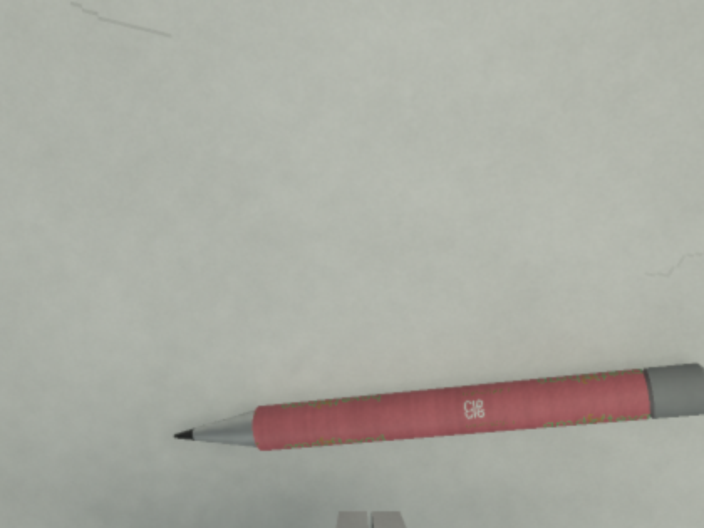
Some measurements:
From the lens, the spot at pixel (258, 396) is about 7.1 inches away.
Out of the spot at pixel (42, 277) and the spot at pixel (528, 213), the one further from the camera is the spot at pixel (42, 277).
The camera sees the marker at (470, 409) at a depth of 6.4 inches.
